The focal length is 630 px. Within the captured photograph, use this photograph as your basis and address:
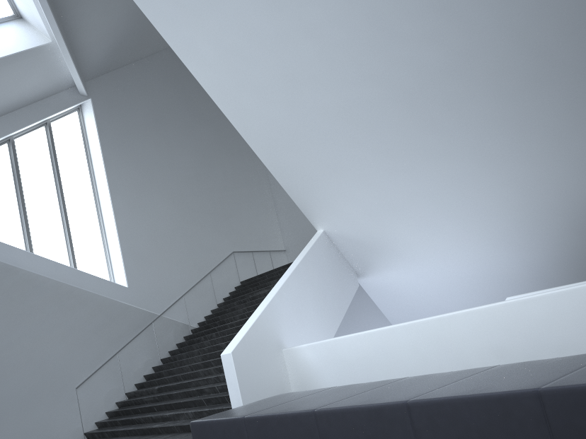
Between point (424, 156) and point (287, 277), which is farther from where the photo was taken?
point (287, 277)

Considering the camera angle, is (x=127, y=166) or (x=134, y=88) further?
(x=134, y=88)

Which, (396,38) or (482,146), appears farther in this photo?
(482,146)

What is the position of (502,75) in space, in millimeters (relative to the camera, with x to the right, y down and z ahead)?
(3029, -2084, 9233)

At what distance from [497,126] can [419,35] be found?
2068 mm

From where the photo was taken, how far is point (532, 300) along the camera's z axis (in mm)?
8244

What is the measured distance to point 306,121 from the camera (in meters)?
12.3

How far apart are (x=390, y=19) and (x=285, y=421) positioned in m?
5.97

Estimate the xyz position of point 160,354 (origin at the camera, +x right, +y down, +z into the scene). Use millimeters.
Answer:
(-3855, 3926, 18023)

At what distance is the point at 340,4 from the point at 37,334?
1069 cm

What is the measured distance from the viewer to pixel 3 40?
1479 centimetres

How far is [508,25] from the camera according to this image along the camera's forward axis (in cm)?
848

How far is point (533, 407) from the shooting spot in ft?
14.0

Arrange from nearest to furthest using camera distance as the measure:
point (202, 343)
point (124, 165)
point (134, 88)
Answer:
point (202, 343)
point (124, 165)
point (134, 88)

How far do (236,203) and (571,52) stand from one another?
16.1 m

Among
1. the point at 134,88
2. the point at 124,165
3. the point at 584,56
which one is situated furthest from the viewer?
the point at 134,88

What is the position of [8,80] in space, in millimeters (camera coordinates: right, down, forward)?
(-6957, -3386, 15190)

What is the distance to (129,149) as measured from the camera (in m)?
19.5

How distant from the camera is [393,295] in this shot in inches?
694

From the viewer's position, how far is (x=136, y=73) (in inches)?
822

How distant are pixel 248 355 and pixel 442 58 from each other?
19.1ft

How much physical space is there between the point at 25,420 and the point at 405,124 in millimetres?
10646

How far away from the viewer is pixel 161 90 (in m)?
21.7
